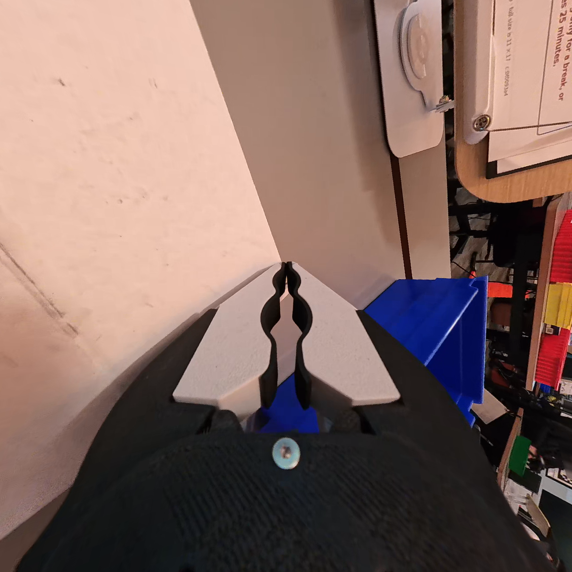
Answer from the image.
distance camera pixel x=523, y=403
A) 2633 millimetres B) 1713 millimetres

A

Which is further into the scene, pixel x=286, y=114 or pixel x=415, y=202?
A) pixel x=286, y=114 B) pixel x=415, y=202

B

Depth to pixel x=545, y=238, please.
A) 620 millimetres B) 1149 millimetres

B

